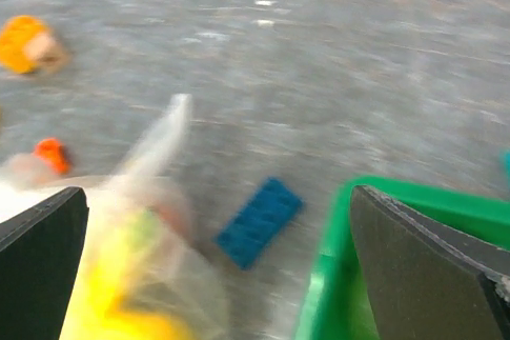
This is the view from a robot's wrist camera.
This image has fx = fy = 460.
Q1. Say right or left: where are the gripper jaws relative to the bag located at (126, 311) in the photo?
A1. Right

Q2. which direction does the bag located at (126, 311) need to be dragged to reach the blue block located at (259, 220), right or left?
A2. Right

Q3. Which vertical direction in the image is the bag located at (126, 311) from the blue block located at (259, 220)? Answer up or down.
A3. Down

